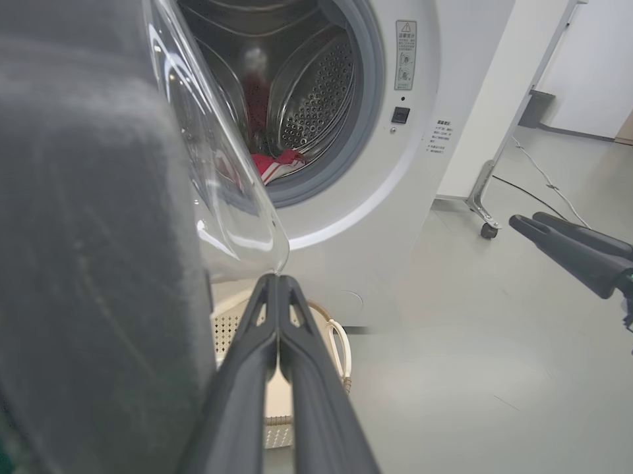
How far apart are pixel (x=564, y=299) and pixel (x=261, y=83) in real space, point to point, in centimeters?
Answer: 105.5 centimeters
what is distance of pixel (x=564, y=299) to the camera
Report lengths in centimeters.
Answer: The camera is 100.7 centimeters from pixel (x=564, y=299).
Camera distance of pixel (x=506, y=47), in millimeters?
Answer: The depth is 1005 millimeters.
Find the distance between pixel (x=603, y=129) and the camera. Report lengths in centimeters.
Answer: About 298.0 centimeters.
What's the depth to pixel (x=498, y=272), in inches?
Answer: Somewhere near 41.9 inches.
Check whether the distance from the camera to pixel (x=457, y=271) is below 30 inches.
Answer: Nope.
